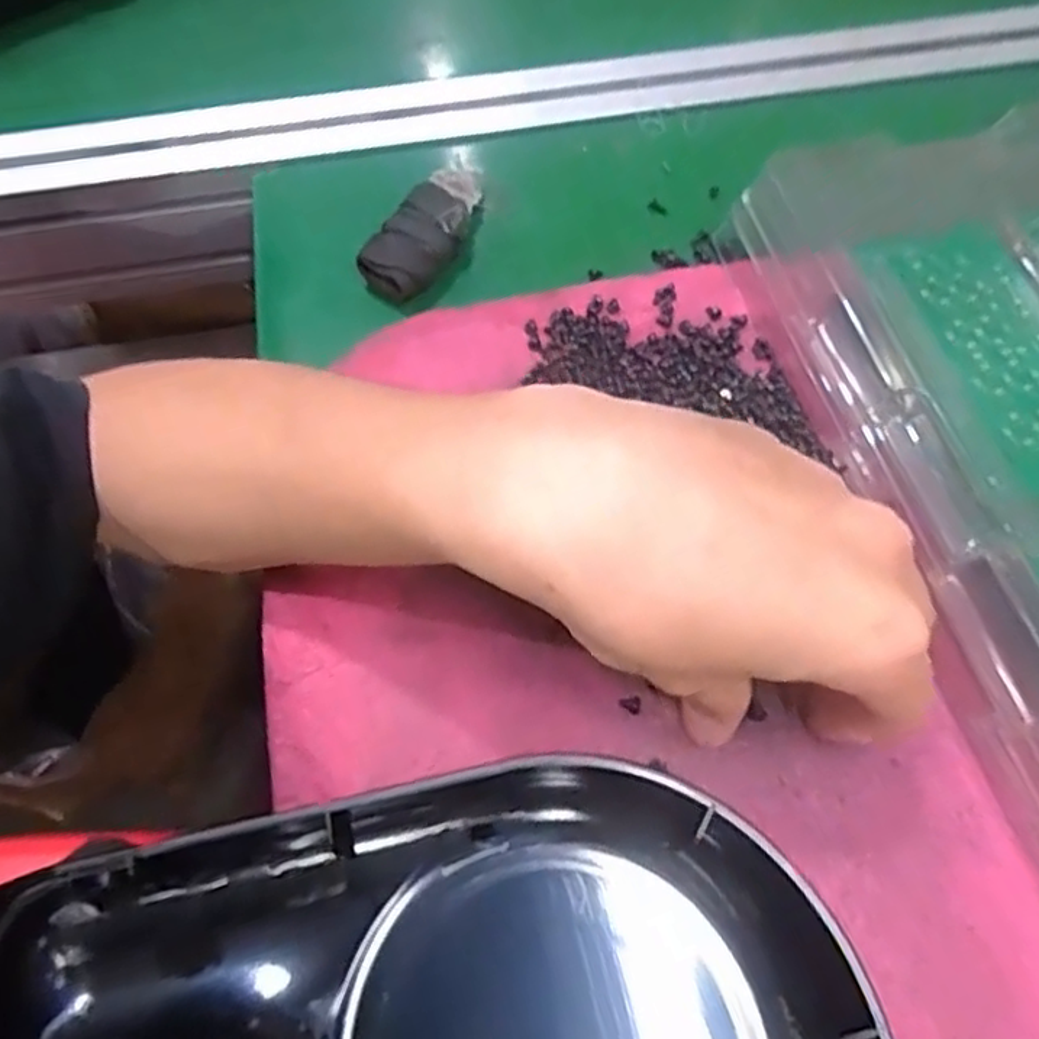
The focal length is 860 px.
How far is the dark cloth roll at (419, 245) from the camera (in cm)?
36.3
